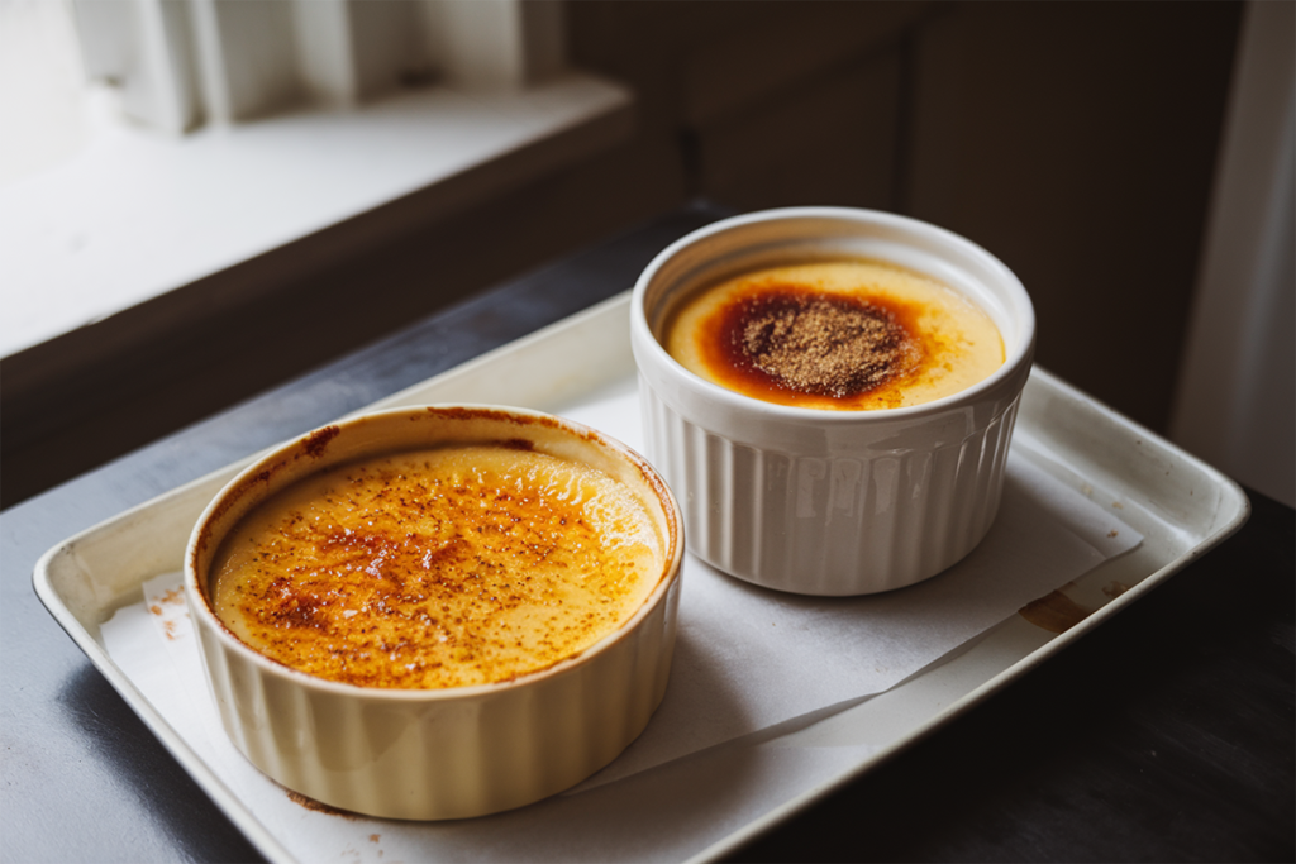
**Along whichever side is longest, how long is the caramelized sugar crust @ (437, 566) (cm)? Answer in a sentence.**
My estimate is 9.9 cm.

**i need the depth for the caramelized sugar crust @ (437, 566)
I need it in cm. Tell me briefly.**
Somewhere near 38.7 cm.

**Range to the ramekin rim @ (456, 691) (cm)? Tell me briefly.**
Looks like 33.8 cm.

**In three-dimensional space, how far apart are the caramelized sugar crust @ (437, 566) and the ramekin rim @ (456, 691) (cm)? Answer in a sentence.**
My estimate is 5.4 cm.

